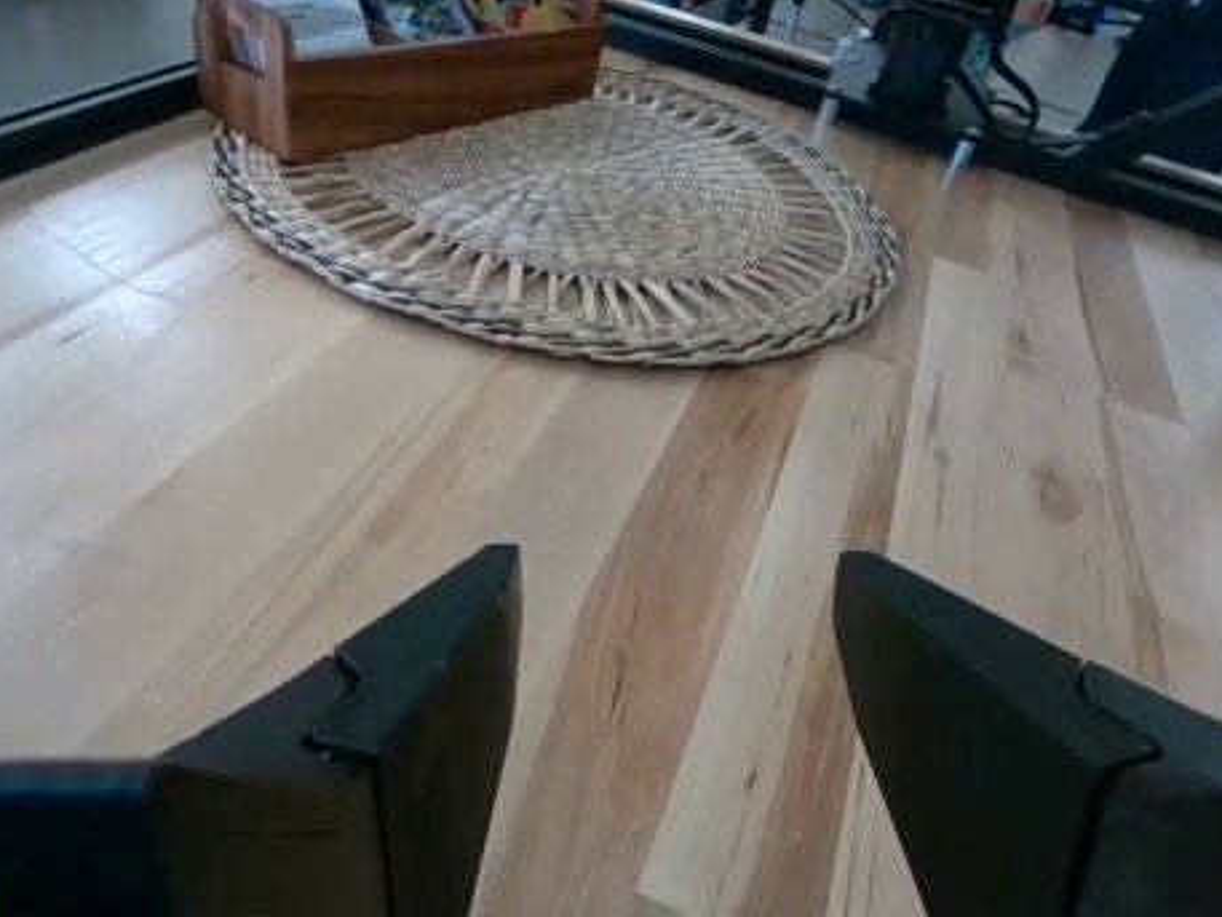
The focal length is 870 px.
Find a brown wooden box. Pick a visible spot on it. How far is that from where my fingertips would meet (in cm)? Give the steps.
Where the fingertips would meet: at (698, 594), depth ≈ 11.0 cm
Brown wooden box: at (354, 100), depth ≈ 44.6 cm
Ahead = object depth - fingertip depth = 44.6 - 11.0 = 33.6 cm
Right of the fingertips ≈ -14.7 cm
Down from the fingertips ≈ -19.7 cm
Straight-line distance = √(ahead² + right² + down²) = √(33.6² + (-14.7)² + (-19.7)²) = 41.6 cm
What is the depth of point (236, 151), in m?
0.436
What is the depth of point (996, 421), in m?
0.387
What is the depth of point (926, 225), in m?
0.549
